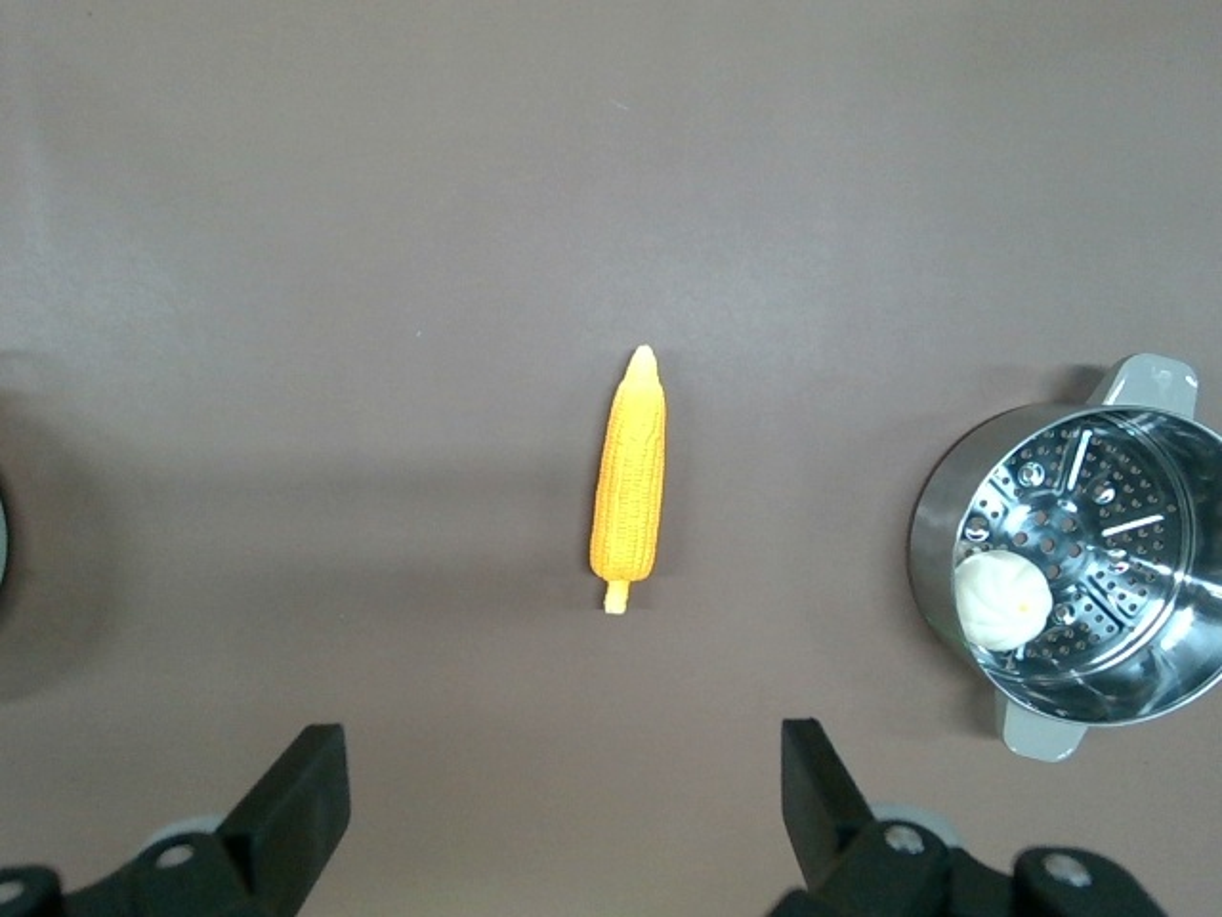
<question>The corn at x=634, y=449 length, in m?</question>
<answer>0.208</answer>
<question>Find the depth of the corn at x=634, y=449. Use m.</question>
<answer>0.545</answer>
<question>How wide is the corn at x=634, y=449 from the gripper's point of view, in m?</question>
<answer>0.046</answer>
